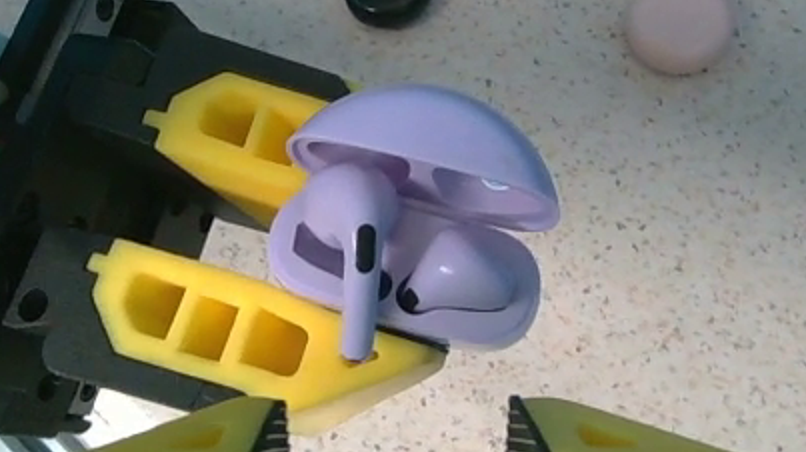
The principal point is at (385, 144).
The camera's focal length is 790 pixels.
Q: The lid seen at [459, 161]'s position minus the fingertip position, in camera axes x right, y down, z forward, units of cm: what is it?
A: (1.0, -3.2, 3.1)
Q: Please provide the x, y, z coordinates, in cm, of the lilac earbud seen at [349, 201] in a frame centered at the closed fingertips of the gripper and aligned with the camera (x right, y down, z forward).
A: (-0.7, -2.5, 3.8)
